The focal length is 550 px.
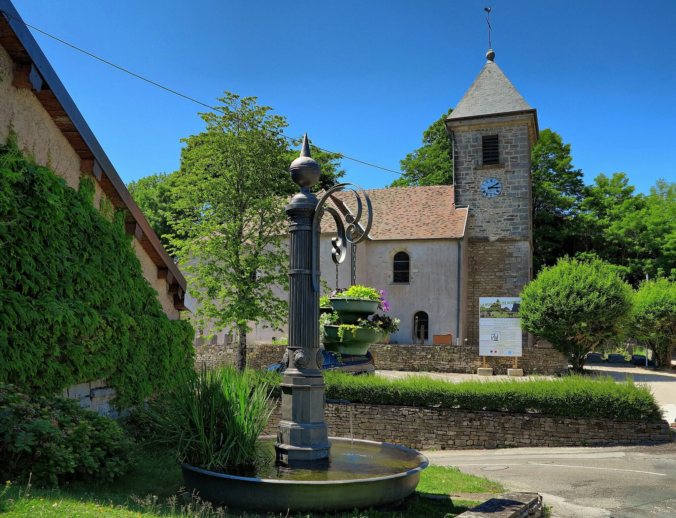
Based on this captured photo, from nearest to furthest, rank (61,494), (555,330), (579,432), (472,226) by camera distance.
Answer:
(61,494), (579,432), (555,330), (472,226)

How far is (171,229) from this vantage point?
4047 cm

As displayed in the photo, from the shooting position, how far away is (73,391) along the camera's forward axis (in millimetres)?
7586

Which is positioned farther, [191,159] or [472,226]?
[472,226]

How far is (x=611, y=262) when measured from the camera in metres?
39.9

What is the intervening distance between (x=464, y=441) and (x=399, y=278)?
51.9 ft

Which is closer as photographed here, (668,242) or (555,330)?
(555,330)

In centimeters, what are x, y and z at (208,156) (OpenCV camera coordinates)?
(-504, -398, 2145)

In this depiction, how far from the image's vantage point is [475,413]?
13.4 meters

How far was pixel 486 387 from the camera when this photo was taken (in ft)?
44.7

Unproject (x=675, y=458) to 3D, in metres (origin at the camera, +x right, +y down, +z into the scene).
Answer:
(6.59, 3.90, 10.77)

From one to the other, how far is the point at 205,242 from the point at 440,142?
26796mm

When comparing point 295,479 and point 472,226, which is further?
point 472,226

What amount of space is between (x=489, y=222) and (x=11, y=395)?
86.5 feet

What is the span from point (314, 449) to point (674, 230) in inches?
1579

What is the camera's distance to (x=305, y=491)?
17.6ft

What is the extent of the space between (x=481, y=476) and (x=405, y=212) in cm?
2222

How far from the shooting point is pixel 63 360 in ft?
24.0

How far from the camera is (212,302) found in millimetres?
22656

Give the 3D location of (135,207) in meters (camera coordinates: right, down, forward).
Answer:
(-3.62, -0.91, 9.84)

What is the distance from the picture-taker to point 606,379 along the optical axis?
535 inches

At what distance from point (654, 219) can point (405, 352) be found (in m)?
24.9

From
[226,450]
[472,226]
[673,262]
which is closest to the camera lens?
[226,450]
